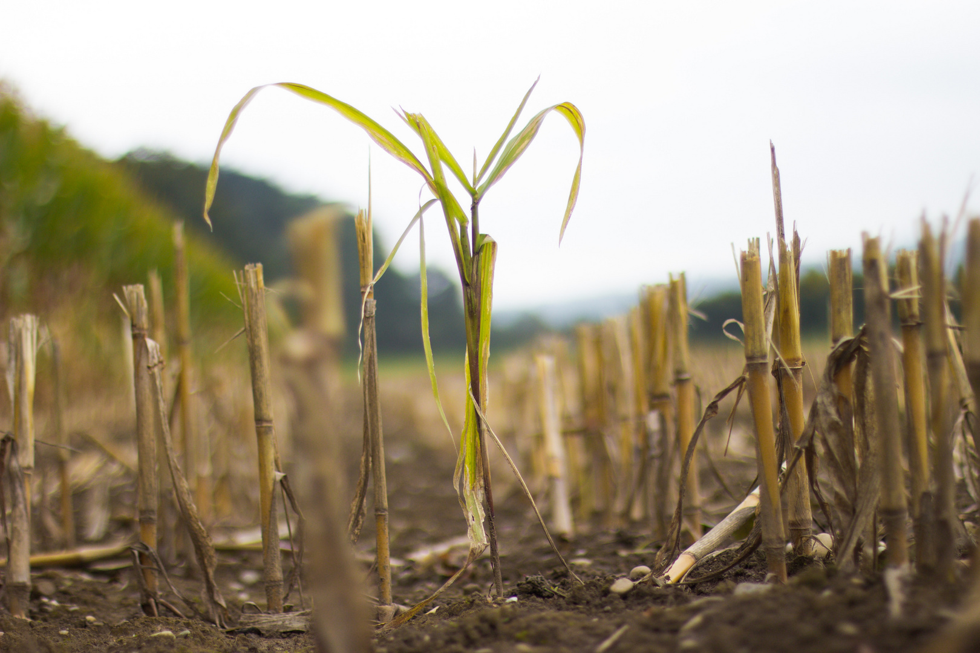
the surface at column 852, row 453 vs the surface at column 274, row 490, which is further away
The surface at column 274, row 490 is further away.
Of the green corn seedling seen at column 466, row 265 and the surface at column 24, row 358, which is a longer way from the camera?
the surface at column 24, row 358
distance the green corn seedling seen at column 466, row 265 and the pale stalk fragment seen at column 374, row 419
It comes to 15.7 centimeters.
